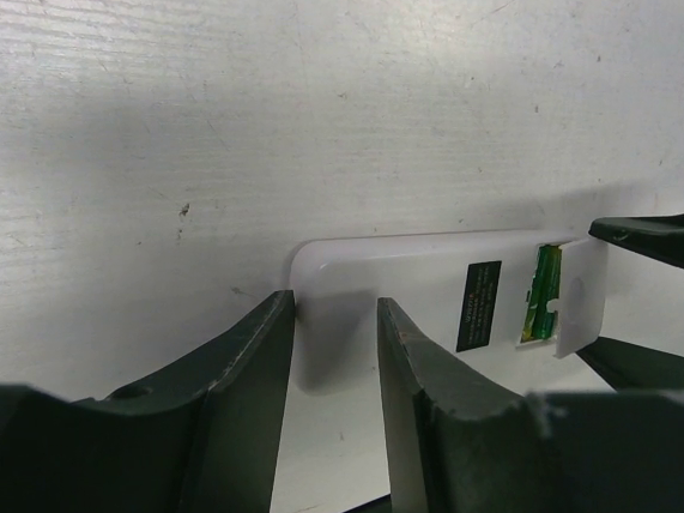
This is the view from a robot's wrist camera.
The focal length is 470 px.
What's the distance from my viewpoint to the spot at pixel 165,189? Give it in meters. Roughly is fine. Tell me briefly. About 0.14 metres from the camera.
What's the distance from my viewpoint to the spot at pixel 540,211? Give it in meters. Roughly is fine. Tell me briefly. About 0.21 metres from the camera.
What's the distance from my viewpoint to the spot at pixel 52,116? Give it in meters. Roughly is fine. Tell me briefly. About 0.12 metres from the camera.
